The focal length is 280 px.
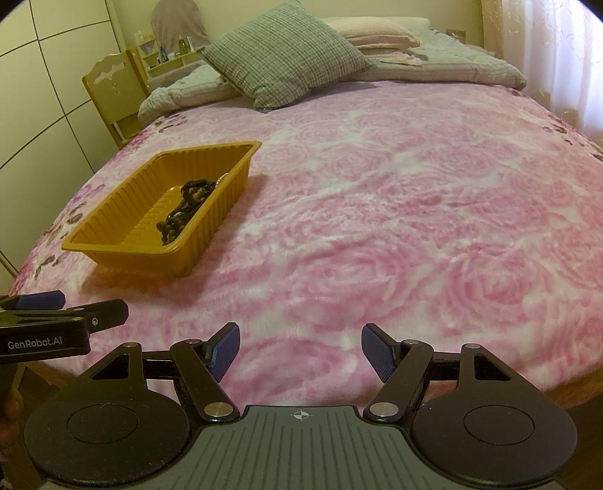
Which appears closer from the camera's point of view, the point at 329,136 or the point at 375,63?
the point at 329,136

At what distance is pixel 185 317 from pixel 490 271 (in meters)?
0.298

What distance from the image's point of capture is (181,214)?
335 mm

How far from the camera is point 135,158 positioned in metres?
0.663

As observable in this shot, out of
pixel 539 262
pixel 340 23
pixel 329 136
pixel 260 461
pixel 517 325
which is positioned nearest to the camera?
pixel 260 461

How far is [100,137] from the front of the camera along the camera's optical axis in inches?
57.77

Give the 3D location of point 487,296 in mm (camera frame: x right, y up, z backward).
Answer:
(166, -32, -211)

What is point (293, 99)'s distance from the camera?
71.9cm

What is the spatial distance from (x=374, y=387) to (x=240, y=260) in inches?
7.36

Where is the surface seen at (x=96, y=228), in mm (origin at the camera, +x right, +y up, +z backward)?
(-290, 45, -319)

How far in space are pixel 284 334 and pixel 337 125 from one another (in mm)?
497

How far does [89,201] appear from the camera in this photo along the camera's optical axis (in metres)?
0.540

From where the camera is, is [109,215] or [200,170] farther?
[200,170]

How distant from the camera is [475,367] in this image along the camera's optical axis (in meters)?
0.073

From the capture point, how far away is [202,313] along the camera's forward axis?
9.78 inches

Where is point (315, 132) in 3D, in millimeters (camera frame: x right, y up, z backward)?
(30, 267, -547)

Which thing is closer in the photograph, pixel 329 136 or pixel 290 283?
pixel 290 283

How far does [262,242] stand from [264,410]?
265 millimetres

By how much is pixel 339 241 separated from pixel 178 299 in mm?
179

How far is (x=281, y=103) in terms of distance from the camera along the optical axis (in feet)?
2.319

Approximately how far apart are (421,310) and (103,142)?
85.50 inches

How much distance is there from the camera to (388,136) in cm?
49.6

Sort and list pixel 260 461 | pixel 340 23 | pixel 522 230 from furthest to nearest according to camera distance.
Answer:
1. pixel 340 23
2. pixel 522 230
3. pixel 260 461
